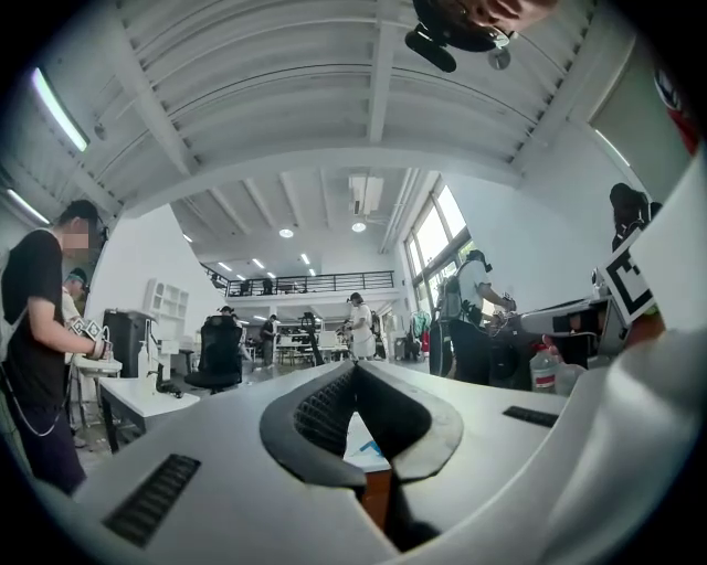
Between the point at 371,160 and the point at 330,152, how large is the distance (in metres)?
0.40

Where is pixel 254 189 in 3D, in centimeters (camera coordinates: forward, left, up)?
(551.1, 384.0, 358.8)

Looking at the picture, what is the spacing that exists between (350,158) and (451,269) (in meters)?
3.73

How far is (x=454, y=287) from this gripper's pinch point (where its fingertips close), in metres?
1.35

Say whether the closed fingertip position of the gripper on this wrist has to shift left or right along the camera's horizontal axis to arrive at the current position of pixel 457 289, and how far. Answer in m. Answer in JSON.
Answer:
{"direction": "right", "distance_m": 0.820}

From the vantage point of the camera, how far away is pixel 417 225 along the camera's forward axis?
5746mm

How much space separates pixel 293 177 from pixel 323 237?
3.05m

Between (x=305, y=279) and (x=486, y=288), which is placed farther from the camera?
(x=305, y=279)

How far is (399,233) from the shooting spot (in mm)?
6506

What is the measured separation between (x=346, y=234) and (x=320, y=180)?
2.87 m

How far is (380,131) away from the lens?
118.8 cm

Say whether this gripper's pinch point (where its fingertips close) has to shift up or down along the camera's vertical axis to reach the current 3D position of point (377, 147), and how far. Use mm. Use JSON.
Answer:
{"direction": "up", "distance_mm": 1286}

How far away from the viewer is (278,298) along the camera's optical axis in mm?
6990

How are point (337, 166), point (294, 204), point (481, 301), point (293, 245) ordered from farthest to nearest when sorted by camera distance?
point (293, 245) → point (294, 204) → point (337, 166) → point (481, 301)

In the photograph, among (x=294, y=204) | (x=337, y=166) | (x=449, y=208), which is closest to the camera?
(x=337, y=166)

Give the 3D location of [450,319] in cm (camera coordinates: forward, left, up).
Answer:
(112.1, -71.7, -28.6)

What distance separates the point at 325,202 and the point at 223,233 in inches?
215.39

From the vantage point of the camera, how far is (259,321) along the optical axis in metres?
7.64

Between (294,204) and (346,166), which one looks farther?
(294,204)

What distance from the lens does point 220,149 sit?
121.7cm

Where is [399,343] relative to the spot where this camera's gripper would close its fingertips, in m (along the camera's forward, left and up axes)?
(5.525, -1.636, -2.191)

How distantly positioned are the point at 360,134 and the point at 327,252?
642.2cm

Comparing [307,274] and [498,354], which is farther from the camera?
[307,274]

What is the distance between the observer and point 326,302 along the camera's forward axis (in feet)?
23.23

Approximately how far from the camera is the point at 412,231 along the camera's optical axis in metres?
6.05

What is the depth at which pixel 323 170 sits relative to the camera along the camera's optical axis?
5078 millimetres

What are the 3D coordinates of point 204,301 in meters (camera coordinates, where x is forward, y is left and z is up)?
(3.872, 4.253, -0.604)
